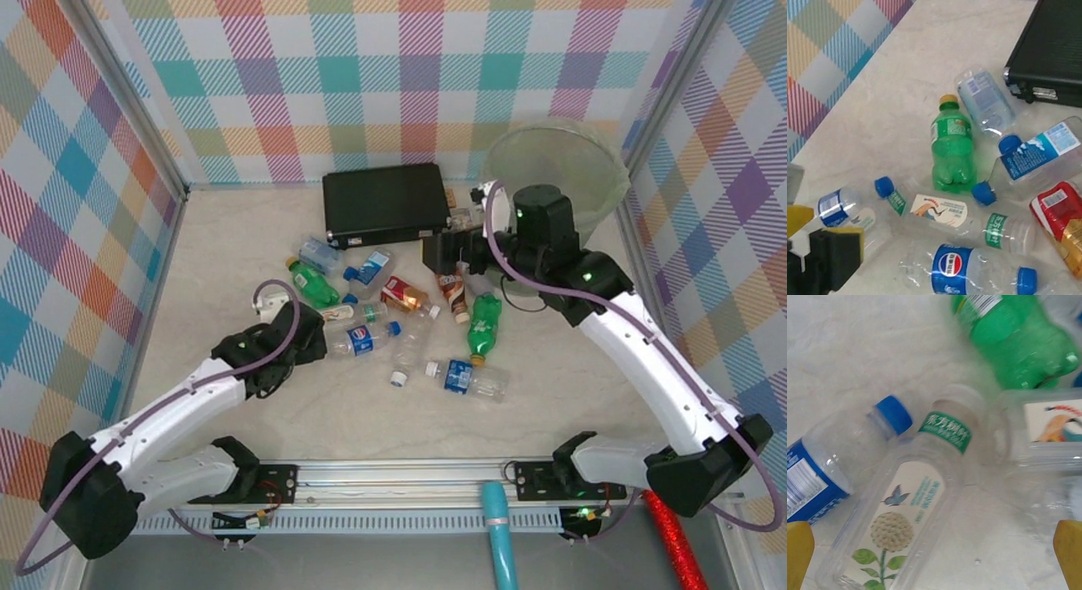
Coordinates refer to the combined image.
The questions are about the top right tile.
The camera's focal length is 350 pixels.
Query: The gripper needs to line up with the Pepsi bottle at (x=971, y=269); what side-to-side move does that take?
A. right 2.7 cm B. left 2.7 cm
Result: A.
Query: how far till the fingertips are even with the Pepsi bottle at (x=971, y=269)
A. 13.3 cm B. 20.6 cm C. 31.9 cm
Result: B.
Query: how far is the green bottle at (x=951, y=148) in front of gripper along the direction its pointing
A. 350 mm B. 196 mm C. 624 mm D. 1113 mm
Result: A.
